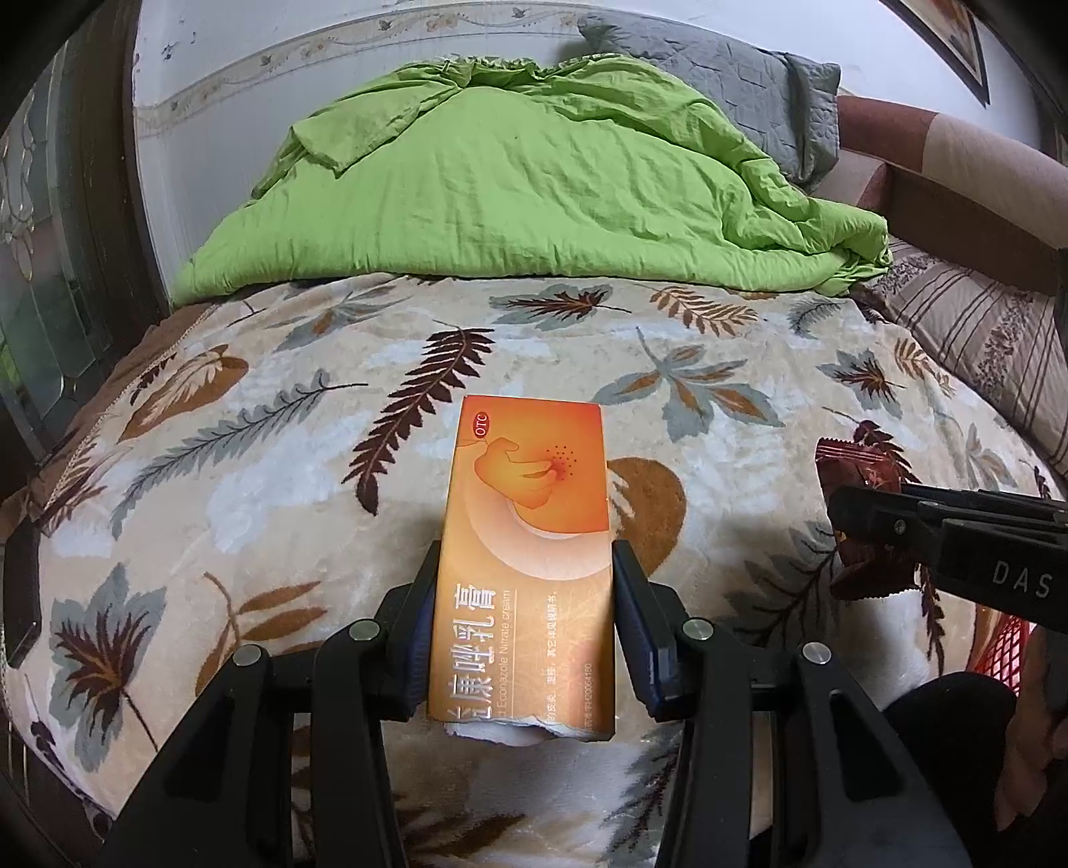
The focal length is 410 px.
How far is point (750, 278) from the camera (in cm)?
52.0
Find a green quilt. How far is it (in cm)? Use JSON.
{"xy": [587, 167], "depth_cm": 53.6}
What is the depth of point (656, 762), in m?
0.118
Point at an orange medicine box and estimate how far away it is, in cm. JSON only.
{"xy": [520, 649], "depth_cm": 8.8}
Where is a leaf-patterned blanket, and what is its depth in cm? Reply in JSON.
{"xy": [265, 480], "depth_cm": 22.0}
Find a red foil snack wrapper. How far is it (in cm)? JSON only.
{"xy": [873, 571], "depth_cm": 11.4}
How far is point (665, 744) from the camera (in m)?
0.123
